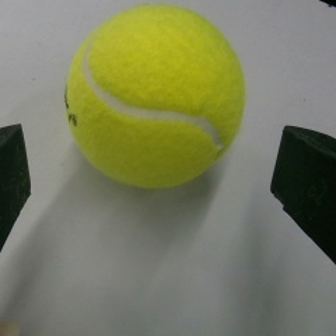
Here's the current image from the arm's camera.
required jaw opening for the ball at 156,95: 2.4 inches
the ball at 156,95 range from camera: 3.4 inches
